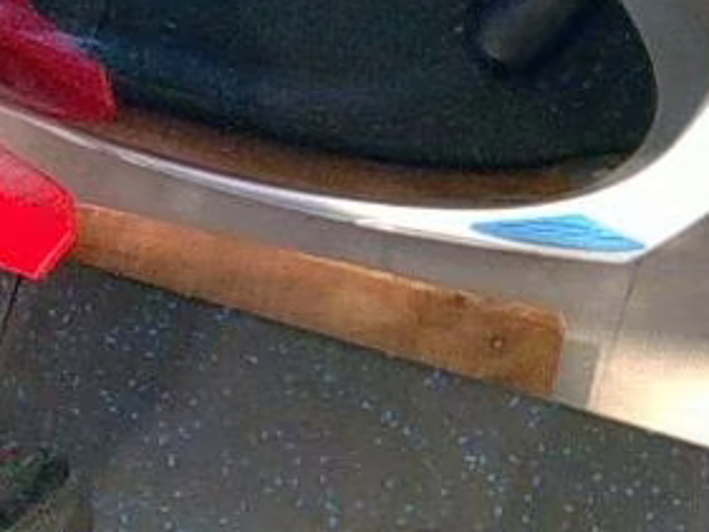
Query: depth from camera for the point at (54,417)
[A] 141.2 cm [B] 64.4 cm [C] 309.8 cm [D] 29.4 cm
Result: B
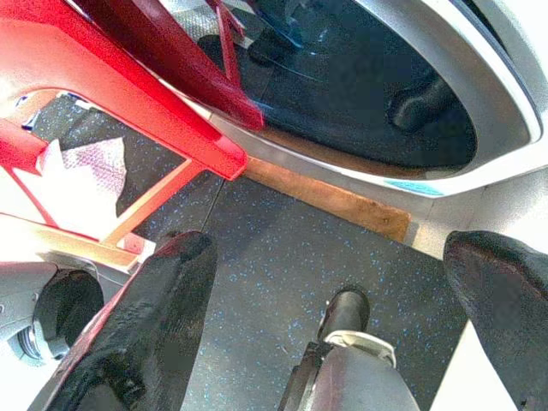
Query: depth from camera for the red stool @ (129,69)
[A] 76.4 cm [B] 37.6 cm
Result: B
